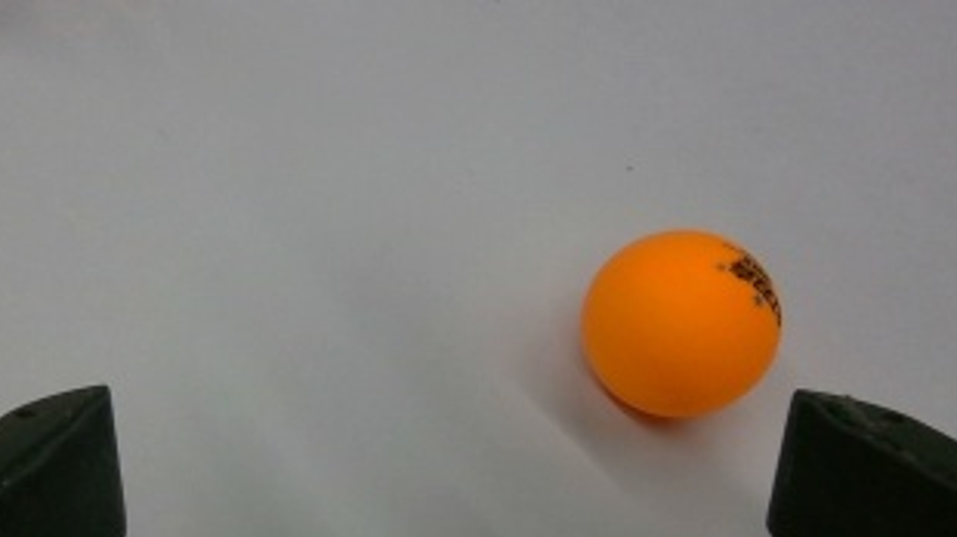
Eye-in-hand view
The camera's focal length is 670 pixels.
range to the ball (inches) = 5.0
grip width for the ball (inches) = 1.5
